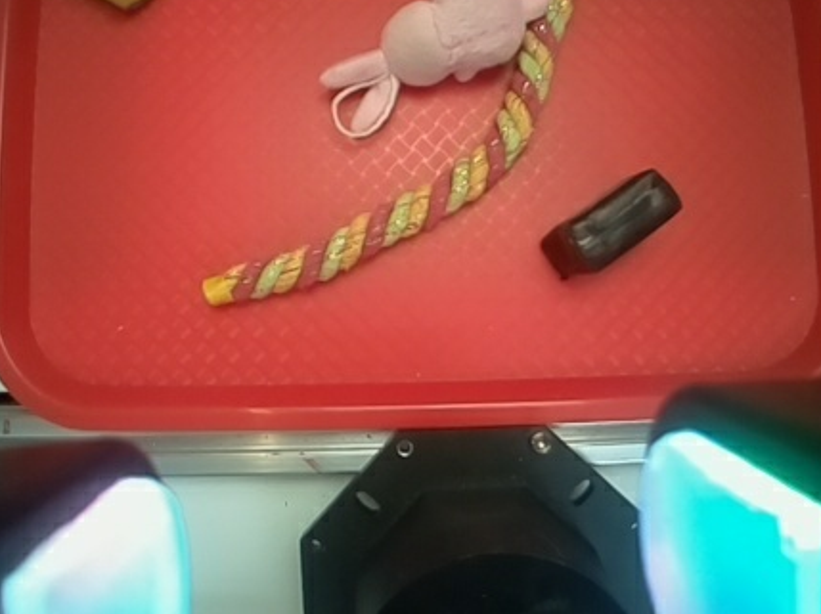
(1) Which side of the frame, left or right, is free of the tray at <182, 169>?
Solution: right
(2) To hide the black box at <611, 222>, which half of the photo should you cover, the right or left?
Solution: right
